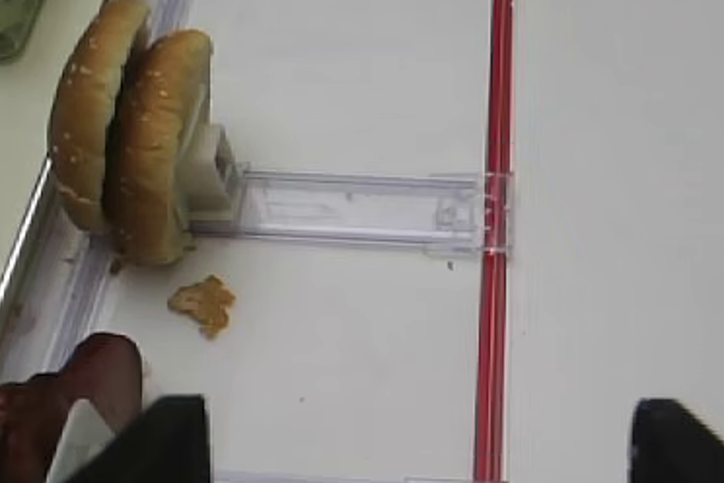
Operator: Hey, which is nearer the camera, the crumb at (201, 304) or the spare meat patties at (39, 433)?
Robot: the spare meat patties
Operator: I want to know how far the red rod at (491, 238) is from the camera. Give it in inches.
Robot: about 15.6 in
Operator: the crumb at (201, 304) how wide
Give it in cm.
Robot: about 2.4 cm
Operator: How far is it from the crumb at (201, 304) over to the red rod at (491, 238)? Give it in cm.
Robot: about 12.1 cm
